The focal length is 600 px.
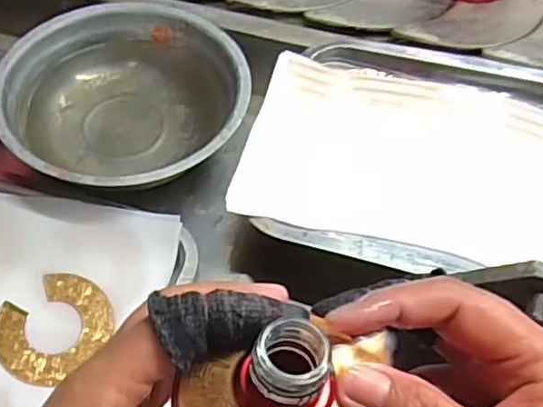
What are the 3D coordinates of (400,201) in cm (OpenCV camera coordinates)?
(8.9, 0.1, 45.5)

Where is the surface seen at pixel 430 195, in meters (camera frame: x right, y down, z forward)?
(0.110, -0.003, 0.459)

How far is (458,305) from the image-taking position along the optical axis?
0.729ft

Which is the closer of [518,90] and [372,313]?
[372,313]

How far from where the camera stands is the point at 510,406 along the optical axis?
0.218 meters

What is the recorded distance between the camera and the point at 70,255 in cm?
43.1

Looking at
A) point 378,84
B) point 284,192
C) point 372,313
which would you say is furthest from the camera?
point 378,84

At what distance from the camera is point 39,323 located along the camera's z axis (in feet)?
1.302

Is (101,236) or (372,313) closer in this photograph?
(372,313)

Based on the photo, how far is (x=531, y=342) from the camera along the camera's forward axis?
22.1 cm

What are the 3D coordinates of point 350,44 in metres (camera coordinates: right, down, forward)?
(0.060, -0.126, 0.529)

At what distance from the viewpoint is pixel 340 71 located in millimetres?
513

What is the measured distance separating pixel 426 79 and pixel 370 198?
4.77 inches

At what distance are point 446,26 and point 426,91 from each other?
113 mm

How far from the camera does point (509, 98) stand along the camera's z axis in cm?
50.8

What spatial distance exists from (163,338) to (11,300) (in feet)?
0.824

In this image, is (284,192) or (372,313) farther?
(284,192)

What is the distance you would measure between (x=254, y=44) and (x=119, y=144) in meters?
0.140

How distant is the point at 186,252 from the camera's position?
43.3 cm

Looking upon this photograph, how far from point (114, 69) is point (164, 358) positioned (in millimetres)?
384

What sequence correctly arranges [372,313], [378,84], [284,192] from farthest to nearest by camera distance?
1. [378,84]
2. [284,192]
3. [372,313]

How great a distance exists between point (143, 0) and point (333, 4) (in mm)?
176

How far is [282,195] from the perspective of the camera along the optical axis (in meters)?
0.431
